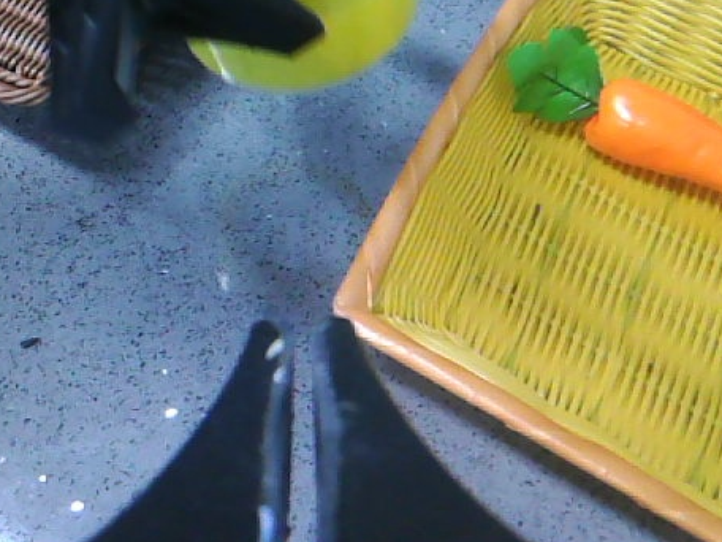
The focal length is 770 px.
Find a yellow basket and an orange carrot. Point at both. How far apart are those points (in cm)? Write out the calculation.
Yellow basket: pixel (600, 303), depth ≈ 36.9 cm
Orange carrot: pixel (643, 125), depth ≈ 38.2 cm
Difference in the image plane ≈ 8.9 cm
Depth difference = 38.2 − 36.9 = 1.3 cm
Straight-line distance = √(difference in the image plane² + depth difference²) = √(8.9² + 1.3²) = 9.0 cm
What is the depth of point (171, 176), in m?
0.42
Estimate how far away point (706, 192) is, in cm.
40.1
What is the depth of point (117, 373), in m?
0.36
